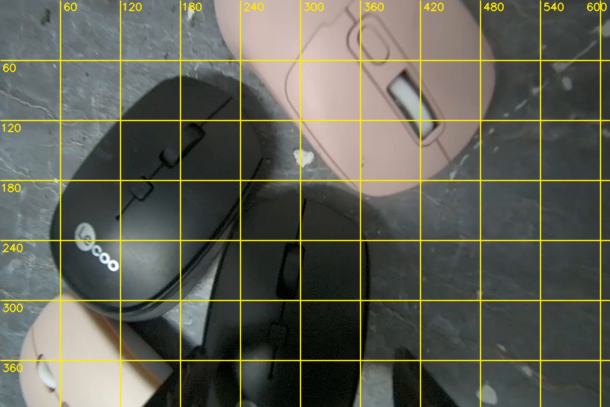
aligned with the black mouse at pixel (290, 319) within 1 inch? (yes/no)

yes

